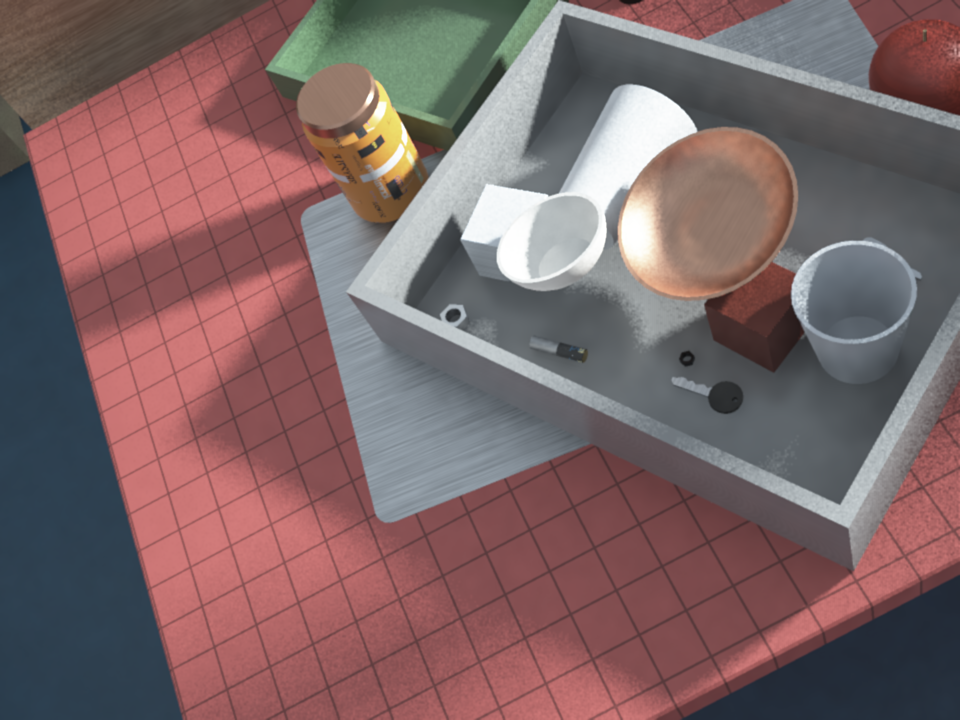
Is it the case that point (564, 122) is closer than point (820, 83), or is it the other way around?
point (820, 83)

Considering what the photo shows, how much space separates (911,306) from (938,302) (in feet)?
0.305

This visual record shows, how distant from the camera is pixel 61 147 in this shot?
1231 mm

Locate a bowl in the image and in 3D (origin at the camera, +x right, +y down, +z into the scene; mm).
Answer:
(553,242), at (54, -87, 943)

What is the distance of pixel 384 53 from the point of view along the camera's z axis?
116.1 centimetres

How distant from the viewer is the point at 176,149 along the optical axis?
1184 millimetres

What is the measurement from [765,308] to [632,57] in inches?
10.48

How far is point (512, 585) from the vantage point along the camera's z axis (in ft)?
2.884

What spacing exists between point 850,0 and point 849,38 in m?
0.041

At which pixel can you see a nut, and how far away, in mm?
(453, 312), 994 mm

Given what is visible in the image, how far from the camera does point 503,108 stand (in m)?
1.004

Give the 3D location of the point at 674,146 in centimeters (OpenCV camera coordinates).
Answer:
(13.9, -15.2, 91.4)

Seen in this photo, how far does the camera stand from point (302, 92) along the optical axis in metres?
0.987

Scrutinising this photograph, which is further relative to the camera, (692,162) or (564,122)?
(564,122)

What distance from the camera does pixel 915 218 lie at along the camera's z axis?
0.922 m

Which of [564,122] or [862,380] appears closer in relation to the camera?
[862,380]

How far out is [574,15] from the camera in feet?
3.334

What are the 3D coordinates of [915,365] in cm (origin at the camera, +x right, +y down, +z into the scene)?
(29.5, 0.4, 86.8)

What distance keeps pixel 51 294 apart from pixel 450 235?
1.238m
